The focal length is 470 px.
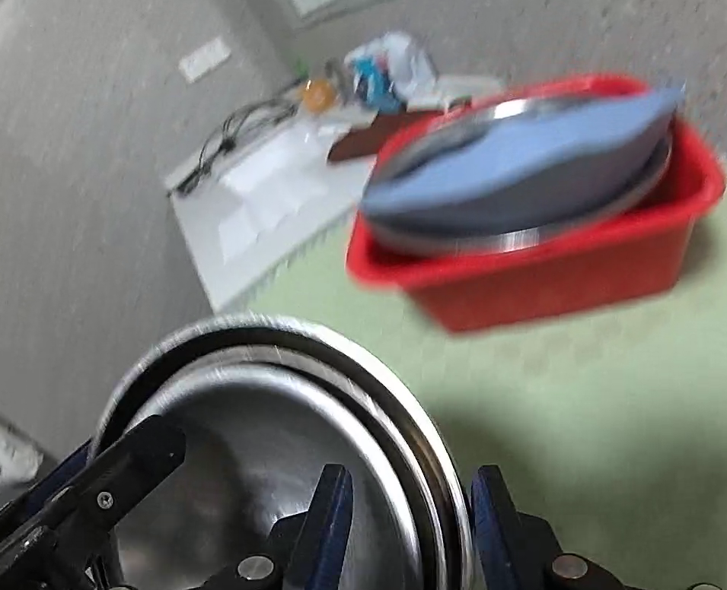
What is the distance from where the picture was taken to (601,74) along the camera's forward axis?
0.529 meters

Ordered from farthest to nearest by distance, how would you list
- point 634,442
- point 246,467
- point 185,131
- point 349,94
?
point 185,131, point 349,94, point 634,442, point 246,467

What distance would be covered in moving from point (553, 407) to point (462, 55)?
2.383 feet

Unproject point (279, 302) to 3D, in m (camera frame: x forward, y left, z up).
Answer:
(0.441, 0.080, -0.006)

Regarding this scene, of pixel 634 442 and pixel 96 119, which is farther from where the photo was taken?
pixel 96 119

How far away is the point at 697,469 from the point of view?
0.543 ft

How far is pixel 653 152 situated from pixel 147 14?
1.640m

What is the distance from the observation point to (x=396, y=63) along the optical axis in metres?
0.819

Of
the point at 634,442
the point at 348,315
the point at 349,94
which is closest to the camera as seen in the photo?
the point at 634,442

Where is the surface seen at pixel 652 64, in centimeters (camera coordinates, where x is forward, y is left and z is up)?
(44.4, -33.5, 29.6)

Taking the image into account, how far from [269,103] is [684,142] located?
5.061 feet

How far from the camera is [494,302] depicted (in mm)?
269

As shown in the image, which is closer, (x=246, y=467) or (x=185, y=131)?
(x=246, y=467)

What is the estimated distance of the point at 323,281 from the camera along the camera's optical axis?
432 mm

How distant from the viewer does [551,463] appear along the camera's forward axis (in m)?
0.209

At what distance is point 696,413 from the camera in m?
0.184

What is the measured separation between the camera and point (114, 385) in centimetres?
172.3

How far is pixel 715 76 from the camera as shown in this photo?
1.226 feet

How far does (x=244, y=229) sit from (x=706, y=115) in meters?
0.750

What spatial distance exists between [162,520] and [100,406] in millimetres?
1909

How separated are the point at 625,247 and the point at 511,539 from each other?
0.187 meters

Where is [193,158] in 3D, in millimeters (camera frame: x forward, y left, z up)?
(1537, 595, 489)

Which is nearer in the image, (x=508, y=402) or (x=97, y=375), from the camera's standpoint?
(x=508, y=402)
